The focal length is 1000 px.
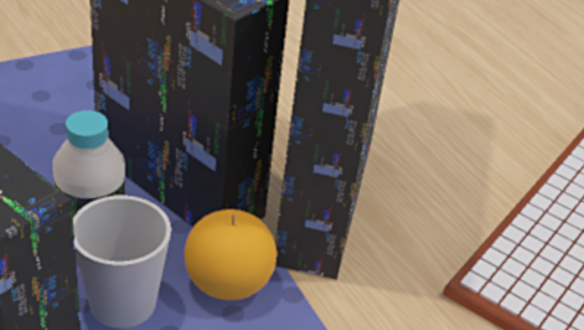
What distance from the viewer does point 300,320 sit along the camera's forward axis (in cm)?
79.6

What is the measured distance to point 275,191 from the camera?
2.994ft

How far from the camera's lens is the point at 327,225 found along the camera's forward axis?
796 millimetres

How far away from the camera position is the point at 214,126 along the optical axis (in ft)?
2.545

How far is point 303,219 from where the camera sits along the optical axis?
79.7 centimetres

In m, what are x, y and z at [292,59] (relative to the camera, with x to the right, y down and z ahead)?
(0.001, -0.113, 1.076)

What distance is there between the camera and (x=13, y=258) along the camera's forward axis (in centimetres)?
59.5

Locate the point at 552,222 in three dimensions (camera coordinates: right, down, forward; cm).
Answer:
(23.7, 5.2, 89.3)

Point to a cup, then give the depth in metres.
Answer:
(121, 239), 0.784 metres

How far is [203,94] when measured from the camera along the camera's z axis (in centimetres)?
76.8

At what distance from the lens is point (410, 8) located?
1.182 m
